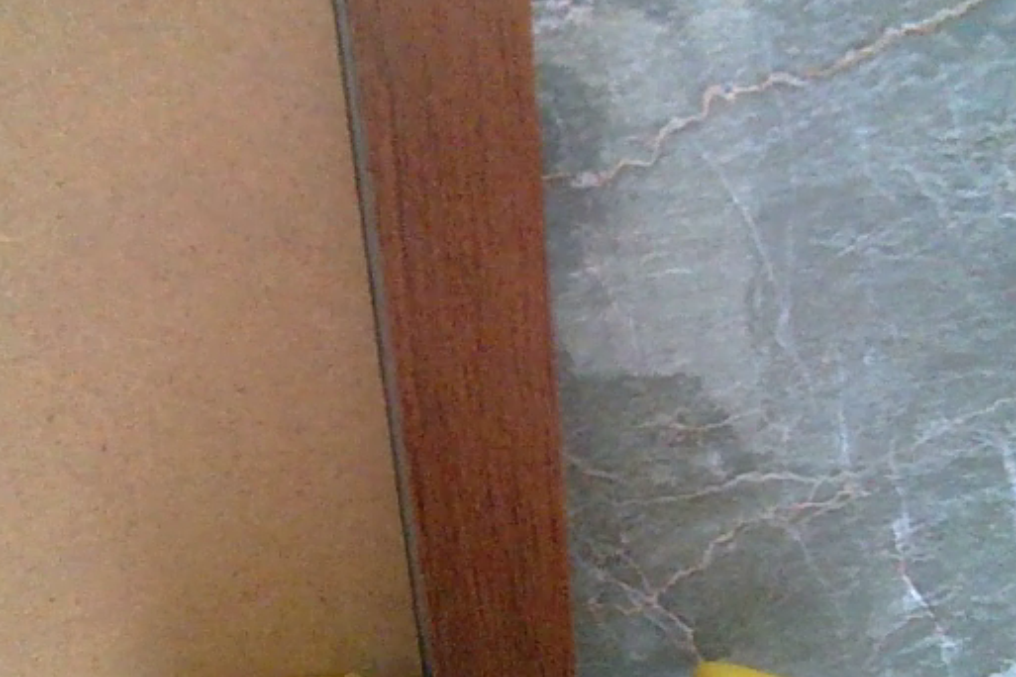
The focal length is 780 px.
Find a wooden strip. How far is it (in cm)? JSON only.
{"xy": [436, 24], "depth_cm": 6.3}
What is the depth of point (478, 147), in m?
0.066
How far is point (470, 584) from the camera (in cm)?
7.8
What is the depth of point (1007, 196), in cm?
8.5
